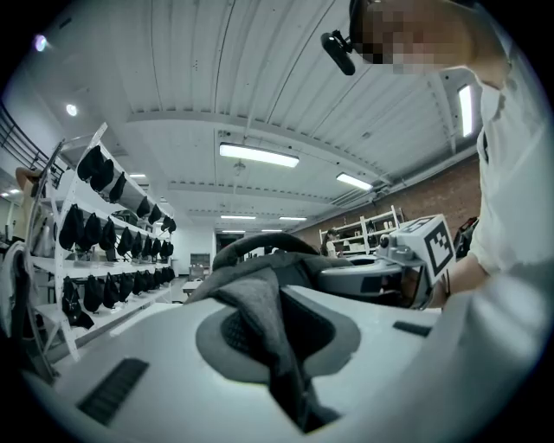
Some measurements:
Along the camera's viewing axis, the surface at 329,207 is 4.62 meters out.
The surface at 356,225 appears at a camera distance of 3.81 meters.
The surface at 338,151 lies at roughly 2.05 meters from the camera.
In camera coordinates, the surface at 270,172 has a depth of 2.81 meters.
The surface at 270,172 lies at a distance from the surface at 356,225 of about 3.14 meters.
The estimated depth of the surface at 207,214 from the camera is 4.33 meters.
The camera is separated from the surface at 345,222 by 4.28 meters.
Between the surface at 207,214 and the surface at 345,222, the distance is 4.92 meters.
